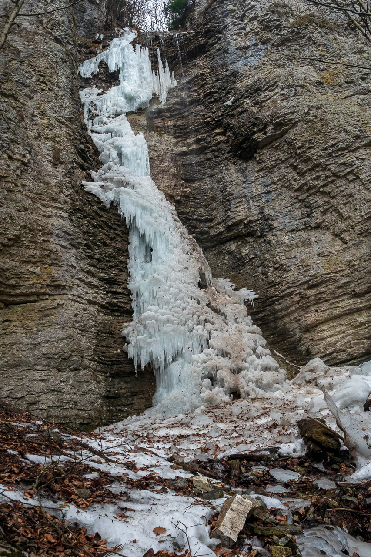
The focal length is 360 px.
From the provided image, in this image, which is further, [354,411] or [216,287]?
[216,287]

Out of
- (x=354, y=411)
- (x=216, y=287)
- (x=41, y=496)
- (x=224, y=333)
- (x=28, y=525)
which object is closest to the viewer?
(x=28, y=525)

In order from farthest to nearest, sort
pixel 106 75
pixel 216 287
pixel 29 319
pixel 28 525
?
pixel 106 75 > pixel 216 287 > pixel 29 319 > pixel 28 525

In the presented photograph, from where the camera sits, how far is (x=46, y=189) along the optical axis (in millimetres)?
7586

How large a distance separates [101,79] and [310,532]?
567 inches

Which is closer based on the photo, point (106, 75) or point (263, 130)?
point (263, 130)

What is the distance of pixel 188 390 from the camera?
22.8 ft

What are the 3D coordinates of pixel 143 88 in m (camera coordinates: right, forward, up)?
(-1.52, 12.83, 6.85)

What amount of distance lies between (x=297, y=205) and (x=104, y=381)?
654 centimetres

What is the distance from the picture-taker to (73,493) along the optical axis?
2.47 m

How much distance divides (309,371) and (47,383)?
5094 mm

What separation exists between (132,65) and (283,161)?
7.32 m

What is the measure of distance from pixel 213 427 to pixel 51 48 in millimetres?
10654

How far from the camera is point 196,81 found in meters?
12.5

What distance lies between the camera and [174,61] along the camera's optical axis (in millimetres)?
13422

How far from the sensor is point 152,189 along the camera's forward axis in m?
9.88

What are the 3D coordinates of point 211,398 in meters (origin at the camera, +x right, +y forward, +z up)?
(0.50, 6.77, -2.29)

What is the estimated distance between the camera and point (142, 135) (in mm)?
11320

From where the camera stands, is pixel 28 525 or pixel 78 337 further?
pixel 78 337

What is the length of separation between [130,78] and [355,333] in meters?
11.5

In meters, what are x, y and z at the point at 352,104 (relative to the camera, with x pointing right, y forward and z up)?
(4.41, 9.39, 4.59)

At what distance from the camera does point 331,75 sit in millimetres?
9953

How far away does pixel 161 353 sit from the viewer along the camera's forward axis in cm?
736
